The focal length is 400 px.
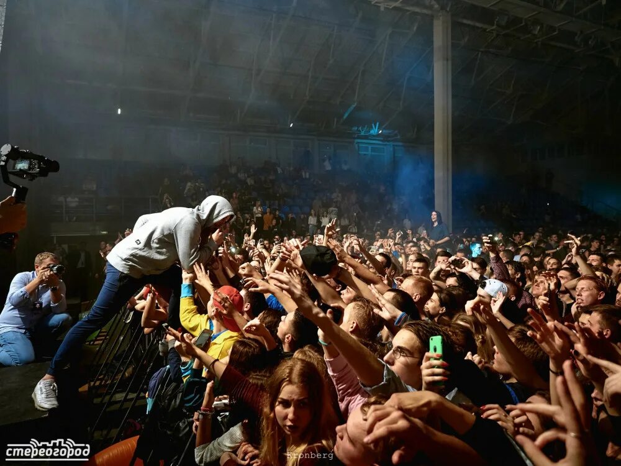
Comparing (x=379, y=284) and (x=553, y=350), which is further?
(x=379, y=284)

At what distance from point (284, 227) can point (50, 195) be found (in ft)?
23.3

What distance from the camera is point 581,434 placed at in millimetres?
1265

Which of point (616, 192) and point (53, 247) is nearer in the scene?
point (53, 247)

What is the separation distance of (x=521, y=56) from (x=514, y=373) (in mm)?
18482

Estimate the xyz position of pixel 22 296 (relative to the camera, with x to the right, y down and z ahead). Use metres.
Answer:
(-2.80, 0.62, 3.90)

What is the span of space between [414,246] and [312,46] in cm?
978

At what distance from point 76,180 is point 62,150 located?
161cm

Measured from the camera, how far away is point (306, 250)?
2588 millimetres

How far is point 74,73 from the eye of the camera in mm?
12773

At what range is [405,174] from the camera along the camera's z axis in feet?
66.8

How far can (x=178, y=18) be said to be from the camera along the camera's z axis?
12297 mm

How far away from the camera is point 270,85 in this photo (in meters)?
15.8

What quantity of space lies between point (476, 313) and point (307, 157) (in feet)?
56.4

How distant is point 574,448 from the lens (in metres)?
1.26

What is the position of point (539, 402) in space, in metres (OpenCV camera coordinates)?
(0.98, 0.72, 1.72)

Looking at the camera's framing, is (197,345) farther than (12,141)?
No

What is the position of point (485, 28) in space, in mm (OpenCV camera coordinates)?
(6015, -7016, 13750)

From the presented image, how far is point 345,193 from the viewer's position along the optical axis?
17.0 meters

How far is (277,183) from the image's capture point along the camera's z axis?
1648 cm

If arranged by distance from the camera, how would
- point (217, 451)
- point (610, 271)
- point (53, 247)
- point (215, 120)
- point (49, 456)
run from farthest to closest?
point (215, 120), point (53, 247), point (610, 271), point (49, 456), point (217, 451)

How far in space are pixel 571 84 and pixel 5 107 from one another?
21.9 metres

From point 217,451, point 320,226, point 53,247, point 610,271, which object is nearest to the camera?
point 217,451
